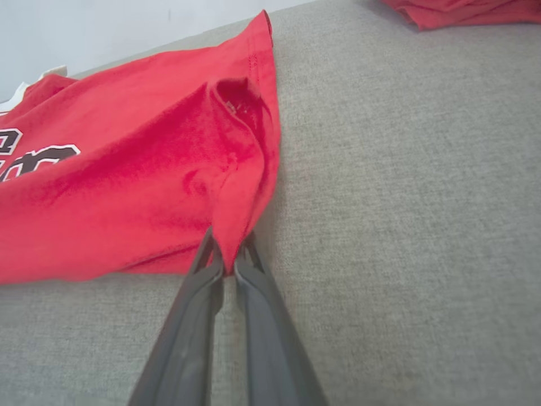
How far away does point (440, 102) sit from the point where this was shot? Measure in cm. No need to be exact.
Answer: roughly 17 cm
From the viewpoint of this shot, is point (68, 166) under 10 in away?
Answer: yes
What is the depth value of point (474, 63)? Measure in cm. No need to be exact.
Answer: roughly 19 cm
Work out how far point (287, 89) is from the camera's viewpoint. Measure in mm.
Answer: roughly 203 mm
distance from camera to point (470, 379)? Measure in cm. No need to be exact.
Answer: roughly 9 cm
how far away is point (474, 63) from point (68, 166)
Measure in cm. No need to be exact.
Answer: roughly 25 cm
